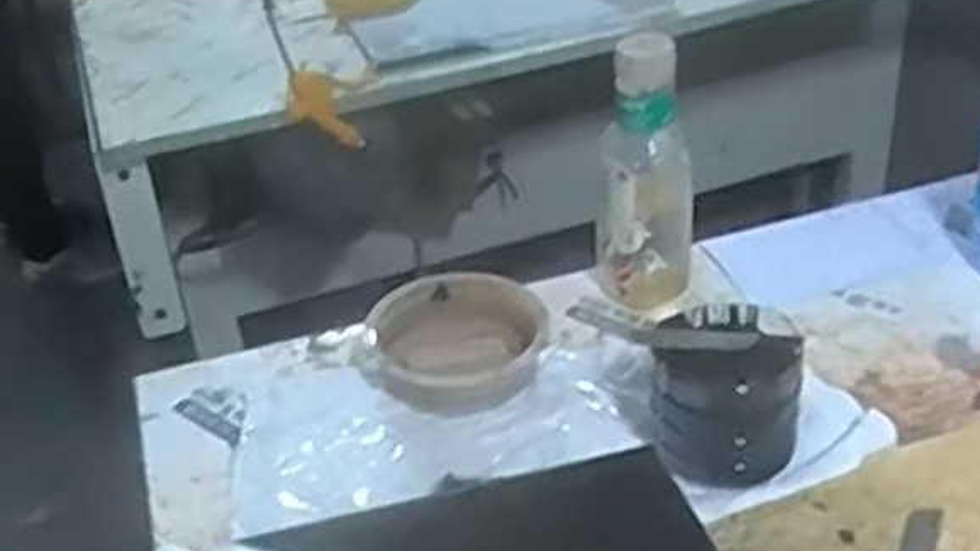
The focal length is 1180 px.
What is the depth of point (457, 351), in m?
0.81
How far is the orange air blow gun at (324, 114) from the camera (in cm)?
119.6
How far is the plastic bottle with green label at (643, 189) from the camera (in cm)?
85.5
